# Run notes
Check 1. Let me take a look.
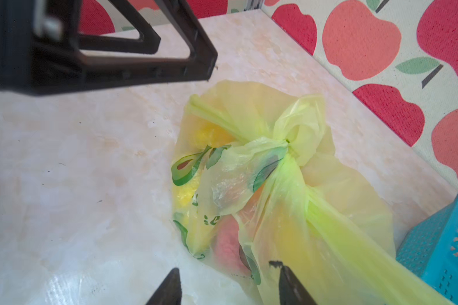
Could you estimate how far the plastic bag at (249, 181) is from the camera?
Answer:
around 16.2 cm
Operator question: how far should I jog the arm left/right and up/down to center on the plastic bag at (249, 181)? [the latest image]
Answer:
1.9 cm right / 0.4 cm up
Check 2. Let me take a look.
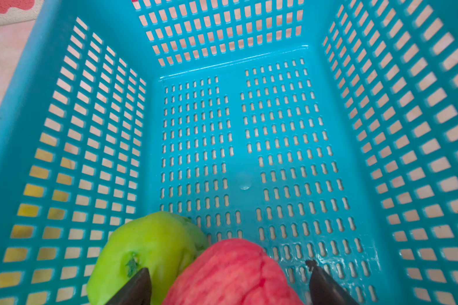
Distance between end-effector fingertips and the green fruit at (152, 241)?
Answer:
around 4.6 cm
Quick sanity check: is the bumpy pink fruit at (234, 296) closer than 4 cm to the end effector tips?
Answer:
yes
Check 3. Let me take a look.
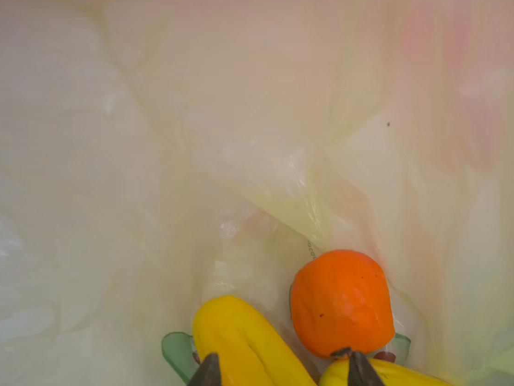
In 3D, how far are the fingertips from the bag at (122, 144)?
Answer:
around 26.6 cm
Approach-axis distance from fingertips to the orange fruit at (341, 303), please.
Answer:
around 9.1 cm
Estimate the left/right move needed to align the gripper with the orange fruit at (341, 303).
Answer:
4.2 cm right
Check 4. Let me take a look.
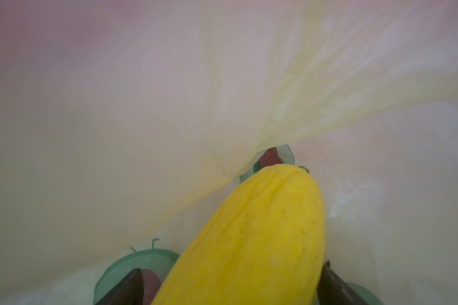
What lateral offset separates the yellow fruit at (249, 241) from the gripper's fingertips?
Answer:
0.9 cm right
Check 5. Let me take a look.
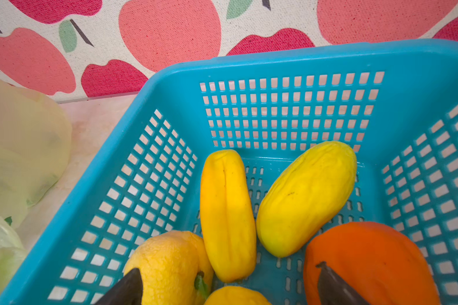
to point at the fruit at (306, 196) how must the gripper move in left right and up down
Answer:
6.1 cm right / 0.1 cm up
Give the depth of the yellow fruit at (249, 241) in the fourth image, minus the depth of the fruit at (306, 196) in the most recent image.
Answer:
-7.2 cm
